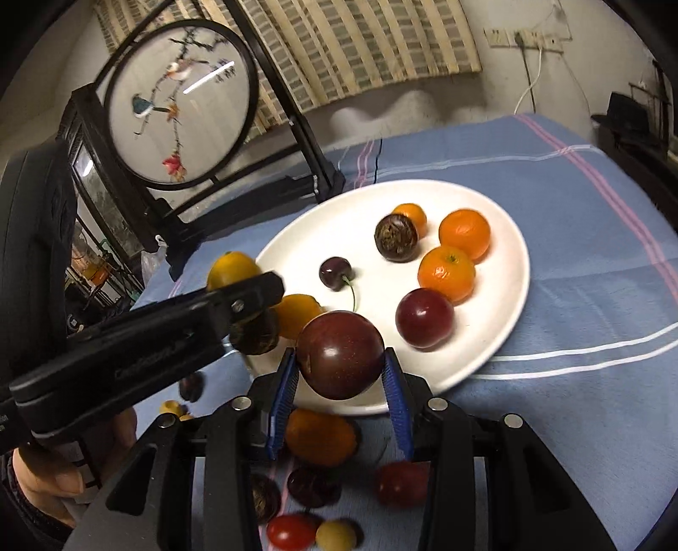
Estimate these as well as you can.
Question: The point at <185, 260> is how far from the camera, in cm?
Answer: 47.1 centimeters

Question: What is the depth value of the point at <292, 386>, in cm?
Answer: 10.0 centimeters

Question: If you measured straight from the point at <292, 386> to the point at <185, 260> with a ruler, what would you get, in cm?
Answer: 48.9 centimeters

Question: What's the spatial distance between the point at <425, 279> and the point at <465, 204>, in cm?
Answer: 10.5 centimeters

